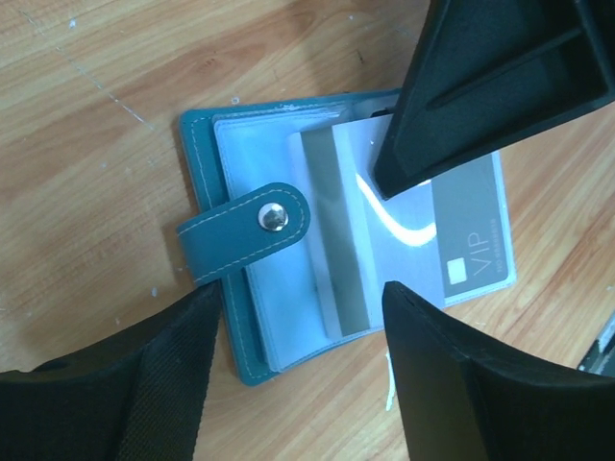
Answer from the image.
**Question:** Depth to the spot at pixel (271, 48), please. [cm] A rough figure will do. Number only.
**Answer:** 16

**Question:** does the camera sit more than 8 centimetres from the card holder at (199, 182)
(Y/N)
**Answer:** Y

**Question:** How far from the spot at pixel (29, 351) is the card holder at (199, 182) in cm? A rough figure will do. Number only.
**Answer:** 7

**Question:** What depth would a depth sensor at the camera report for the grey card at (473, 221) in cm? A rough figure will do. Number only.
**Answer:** 19

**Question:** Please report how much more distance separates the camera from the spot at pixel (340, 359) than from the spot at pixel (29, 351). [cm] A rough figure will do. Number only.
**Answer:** 6

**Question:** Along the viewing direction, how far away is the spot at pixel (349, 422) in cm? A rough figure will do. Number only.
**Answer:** 18

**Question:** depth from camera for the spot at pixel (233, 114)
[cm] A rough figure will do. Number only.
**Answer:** 15

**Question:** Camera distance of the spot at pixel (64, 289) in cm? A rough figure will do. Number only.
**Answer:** 13

